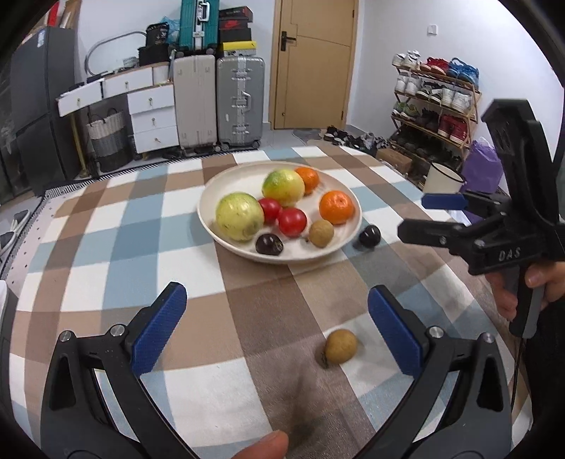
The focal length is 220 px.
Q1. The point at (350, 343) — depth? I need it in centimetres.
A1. 13.0cm

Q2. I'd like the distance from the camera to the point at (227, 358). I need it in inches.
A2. 5.5in

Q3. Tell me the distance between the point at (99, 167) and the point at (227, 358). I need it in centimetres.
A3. 197.4cm

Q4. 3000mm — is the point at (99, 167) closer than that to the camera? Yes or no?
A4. yes

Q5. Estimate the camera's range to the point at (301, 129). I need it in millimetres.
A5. 2272mm

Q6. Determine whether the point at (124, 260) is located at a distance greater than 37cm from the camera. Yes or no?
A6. no

